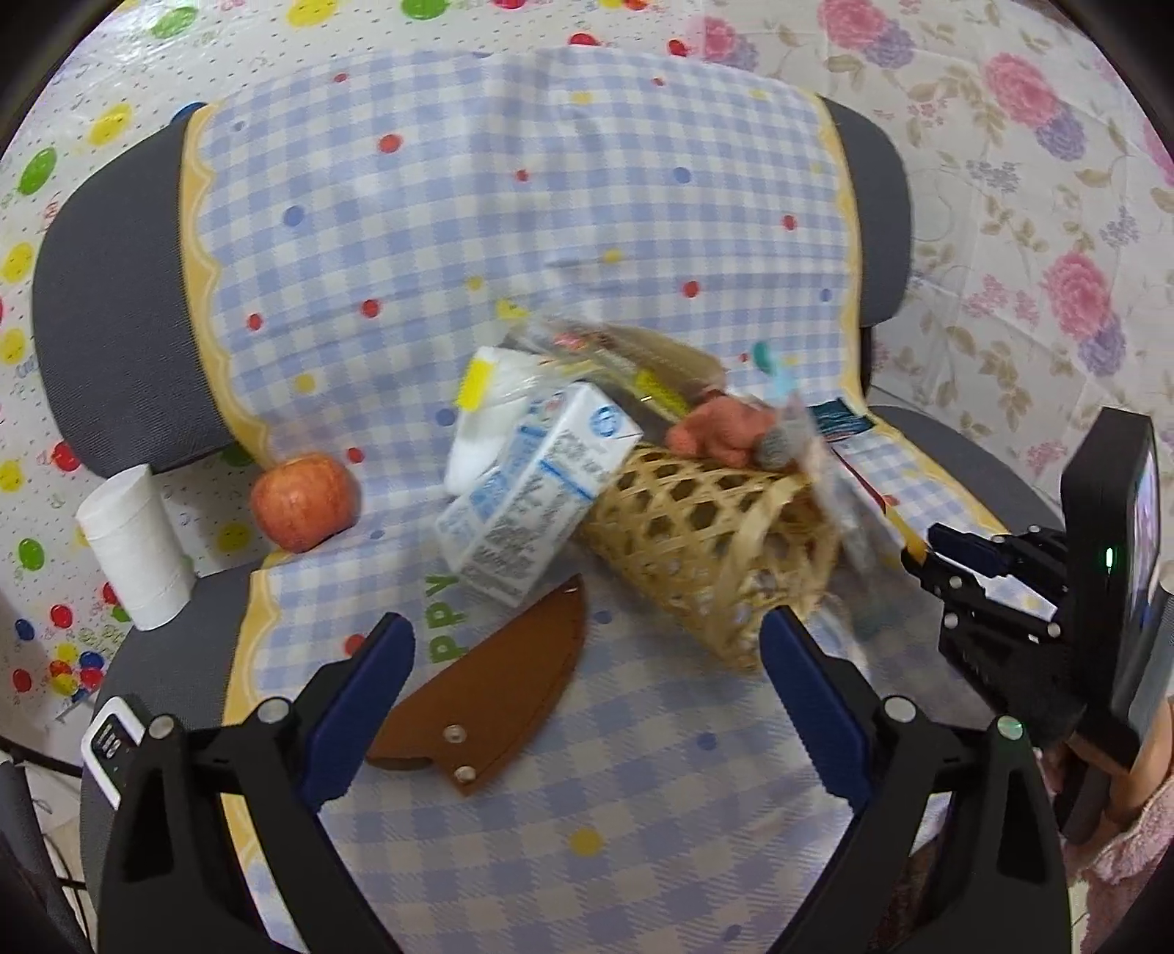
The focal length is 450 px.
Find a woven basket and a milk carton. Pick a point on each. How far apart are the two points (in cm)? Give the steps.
Woven basket: at (719, 544), depth ≈ 16.2 cm
Milk carton: at (503, 531), depth ≈ 19.9 cm
Offset in the image plane ≈ 8.6 cm
Depth offset = 19.9 - 16.2 = 3.7 cm
Straight-line distance = sqrt(offset in the image plane^2 + depth offset^2) = sqrt(8.6^2 + 3.7^2) = 9.4 cm
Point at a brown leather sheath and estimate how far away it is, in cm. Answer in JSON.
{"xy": [467, 723], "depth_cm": 17.4}
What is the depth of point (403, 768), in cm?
16.8
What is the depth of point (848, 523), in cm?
15.4
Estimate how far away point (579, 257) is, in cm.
30.1
